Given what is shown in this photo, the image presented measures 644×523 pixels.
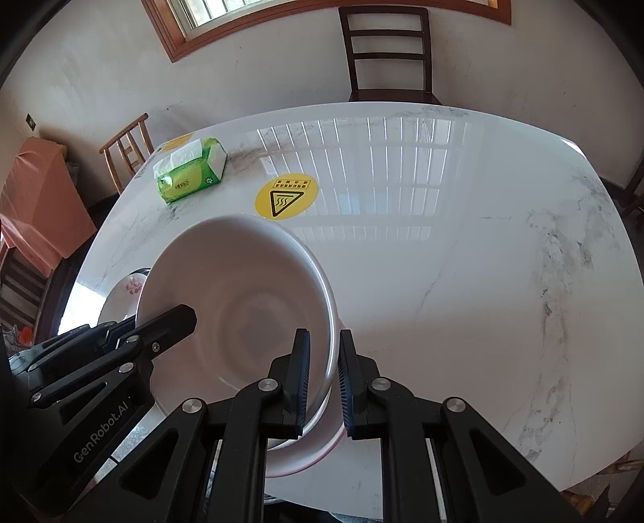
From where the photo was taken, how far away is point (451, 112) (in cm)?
40.3

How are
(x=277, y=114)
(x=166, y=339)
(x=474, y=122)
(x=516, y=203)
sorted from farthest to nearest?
(x=277, y=114) > (x=474, y=122) > (x=516, y=203) > (x=166, y=339)

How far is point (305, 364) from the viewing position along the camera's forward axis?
9.1 cm

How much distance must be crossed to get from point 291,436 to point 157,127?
1.71 metres

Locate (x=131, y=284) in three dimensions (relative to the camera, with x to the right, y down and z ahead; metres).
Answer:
(-0.289, 0.016, 0.298)

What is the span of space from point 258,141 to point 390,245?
37.4cm

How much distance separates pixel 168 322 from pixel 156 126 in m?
1.62

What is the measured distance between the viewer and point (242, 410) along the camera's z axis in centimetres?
6.4

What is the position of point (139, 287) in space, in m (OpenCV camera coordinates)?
(-0.272, 0.021, 0.298)

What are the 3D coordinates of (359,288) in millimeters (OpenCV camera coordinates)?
(41, 16, 263)

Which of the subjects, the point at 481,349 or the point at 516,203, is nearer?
the point at 481,349

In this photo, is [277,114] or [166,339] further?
[277,114]

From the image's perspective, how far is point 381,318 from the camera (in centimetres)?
24.3

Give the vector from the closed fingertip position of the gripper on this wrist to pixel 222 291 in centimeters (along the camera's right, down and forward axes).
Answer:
(-6.4, -2.5, 2.1)

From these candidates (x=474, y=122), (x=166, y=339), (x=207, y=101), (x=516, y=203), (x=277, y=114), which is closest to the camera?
(x=166, y=339)

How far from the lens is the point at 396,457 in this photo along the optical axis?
46 millimetres

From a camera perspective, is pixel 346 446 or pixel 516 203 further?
pixel 516 203

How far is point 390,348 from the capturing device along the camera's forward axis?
227 millimetres

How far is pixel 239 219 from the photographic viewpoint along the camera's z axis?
118 millimetres

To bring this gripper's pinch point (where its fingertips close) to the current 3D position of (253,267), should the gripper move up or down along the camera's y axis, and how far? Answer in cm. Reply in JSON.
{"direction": "up", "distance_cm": 4.0}

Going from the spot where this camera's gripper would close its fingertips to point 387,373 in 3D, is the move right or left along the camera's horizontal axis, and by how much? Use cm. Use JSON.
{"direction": "right", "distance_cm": 6.3}

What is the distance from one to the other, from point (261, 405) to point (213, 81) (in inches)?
53.47

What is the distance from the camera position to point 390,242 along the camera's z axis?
282mm

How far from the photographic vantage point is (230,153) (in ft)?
1.52

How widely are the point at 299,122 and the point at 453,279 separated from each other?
45.0 centimetres

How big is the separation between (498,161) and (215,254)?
450 millimetres

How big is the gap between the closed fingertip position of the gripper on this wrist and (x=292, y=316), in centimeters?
2.9
